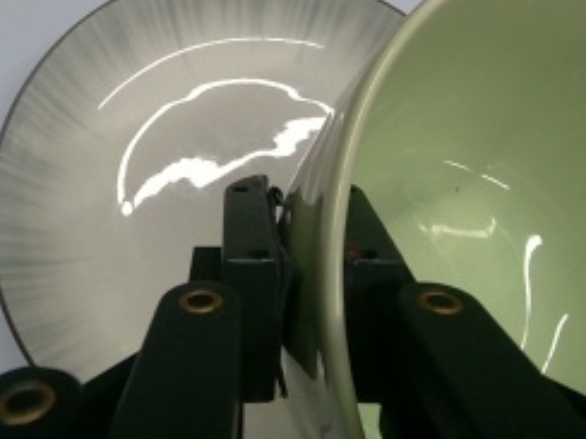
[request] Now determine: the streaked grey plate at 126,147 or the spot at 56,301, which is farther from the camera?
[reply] The streaked grey plate at 126,147.
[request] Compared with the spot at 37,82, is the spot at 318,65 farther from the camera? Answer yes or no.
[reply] Yes.
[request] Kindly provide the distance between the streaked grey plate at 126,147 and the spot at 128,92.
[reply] Approximately 0.8 in.
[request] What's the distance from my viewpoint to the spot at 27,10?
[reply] Approximately 7.6 in.
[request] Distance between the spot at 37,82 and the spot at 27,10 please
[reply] Approximately 2.1 in.
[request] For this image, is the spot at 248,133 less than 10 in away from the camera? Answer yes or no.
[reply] Yes.
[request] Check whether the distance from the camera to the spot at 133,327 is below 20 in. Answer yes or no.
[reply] Yes.
